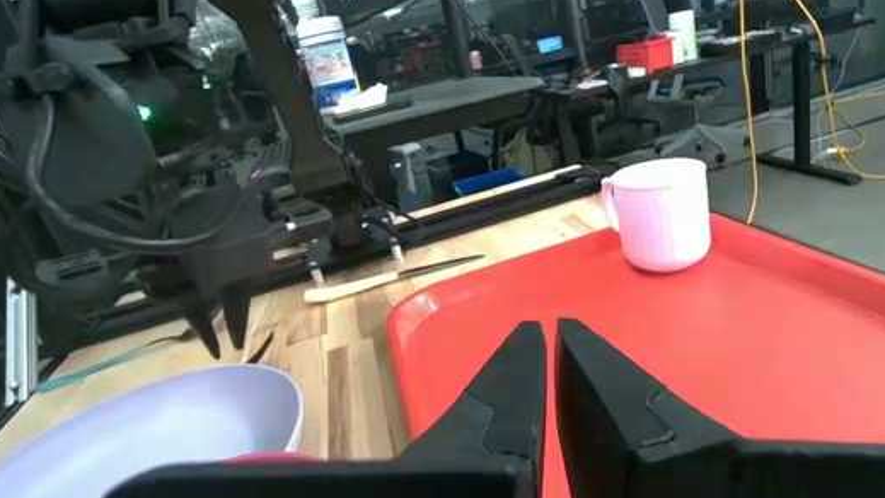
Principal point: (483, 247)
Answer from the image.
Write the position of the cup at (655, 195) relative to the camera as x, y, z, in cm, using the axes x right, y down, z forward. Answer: (14.3, -4.6, 48.9)
